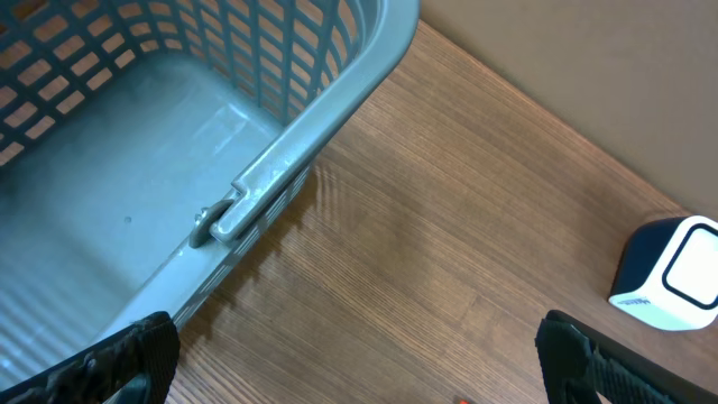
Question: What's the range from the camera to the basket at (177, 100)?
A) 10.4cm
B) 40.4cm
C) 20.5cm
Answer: B

